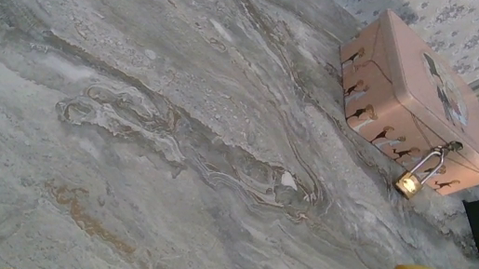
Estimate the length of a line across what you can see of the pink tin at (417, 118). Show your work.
Physical size ≈ 27.3 cm
Edge pixels: (355, 37), (472, 188)
Size in pixels = sqrt((472 - 355)^2 + (188 - 37)^2) = 191 px
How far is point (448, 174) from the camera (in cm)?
50.6
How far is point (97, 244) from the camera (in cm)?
22.0
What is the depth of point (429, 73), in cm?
48.5
